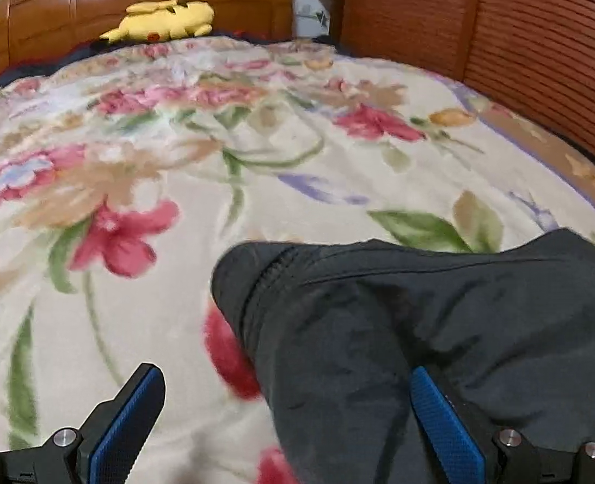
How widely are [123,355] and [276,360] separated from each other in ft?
0.299

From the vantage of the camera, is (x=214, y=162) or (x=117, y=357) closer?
(x=117, y=357)

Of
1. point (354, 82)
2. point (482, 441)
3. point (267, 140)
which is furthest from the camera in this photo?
point (354, 82)

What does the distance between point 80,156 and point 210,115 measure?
185 millimetres

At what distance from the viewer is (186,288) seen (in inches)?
7.68

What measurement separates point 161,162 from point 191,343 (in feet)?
0.742

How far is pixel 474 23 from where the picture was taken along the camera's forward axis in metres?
0.657

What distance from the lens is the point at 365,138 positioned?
39.4 centimetres

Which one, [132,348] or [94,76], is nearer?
[132,348]

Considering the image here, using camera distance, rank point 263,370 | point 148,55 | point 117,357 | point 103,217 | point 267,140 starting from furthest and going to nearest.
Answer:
1. point 148,55
2. point 267,140
3. point 103,217
4. point 117,357
5. point 263,370

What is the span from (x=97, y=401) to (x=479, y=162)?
0.466 meters

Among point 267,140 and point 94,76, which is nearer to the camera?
point 267,140

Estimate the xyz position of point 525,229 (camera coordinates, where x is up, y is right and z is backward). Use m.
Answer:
(0.019, 0.222, -0.275)

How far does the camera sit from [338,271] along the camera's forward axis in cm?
13.3

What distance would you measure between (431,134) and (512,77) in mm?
445

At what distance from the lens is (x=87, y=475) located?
0.169ft

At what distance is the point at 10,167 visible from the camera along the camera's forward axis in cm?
32.1

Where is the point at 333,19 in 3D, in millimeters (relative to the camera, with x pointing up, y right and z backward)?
(944, 157, -1196)

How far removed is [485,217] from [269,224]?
7.85 inches

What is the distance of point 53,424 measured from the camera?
0.373 feet

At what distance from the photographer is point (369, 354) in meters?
0.117

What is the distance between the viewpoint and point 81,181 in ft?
0.959

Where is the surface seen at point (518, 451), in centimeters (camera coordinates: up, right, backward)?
(-4.9, 5.6, -5.8)
